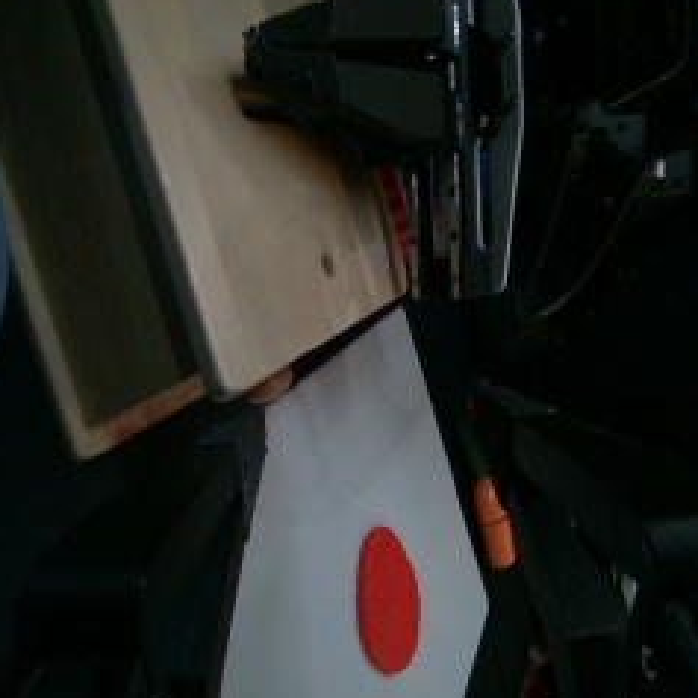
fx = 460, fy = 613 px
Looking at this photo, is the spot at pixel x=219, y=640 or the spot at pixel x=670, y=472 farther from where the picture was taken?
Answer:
The spot at pixel x=219, y=640
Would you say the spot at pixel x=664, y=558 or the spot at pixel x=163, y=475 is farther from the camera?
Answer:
The spot at pixel x=163, y=475
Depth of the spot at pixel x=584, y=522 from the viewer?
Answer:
0.089m
